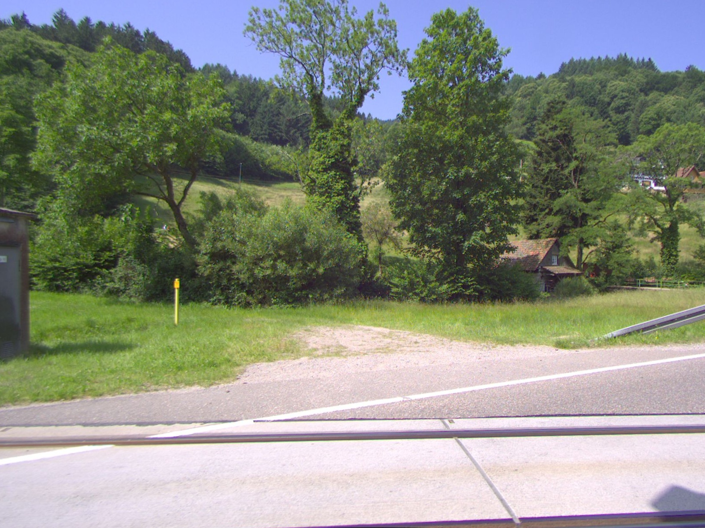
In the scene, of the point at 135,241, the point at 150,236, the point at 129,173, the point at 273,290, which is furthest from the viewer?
the point at 150,236

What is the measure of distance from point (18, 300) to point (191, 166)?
17292 millimetres

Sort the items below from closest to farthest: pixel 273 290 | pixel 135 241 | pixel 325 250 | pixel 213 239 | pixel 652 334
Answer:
pixel 652 334 < pixel 325 250 < pixel 273 290 < pixel 213 239 < pixel 135 241

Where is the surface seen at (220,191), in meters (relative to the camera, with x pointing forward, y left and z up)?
(21.68, 6.42, 3.43)

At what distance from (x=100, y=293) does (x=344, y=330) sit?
59.7 ft

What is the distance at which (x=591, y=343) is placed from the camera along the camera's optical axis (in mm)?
7856

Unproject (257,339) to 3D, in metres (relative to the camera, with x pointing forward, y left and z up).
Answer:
(9.30, 2.00, -1.54)

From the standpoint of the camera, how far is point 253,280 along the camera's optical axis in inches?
791

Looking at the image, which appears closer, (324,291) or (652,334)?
(652,334)

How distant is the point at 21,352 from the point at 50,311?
1032 centimetres

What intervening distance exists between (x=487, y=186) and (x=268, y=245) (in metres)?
14.5

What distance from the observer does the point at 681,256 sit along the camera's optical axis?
65722 mm

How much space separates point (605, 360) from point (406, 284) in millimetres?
20885

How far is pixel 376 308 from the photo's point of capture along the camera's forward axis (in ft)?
60.4

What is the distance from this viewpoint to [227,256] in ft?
69.2

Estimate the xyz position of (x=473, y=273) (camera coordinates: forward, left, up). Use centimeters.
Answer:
(2826, -804, -62)

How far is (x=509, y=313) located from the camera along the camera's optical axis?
20.2 meters

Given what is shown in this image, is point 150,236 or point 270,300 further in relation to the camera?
point 150,236

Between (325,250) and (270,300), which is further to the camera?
(270,300)

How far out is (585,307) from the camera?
21.0 metres

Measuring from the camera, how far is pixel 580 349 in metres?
7.29

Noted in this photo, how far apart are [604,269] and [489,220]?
37955mm

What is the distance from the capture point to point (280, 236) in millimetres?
18132
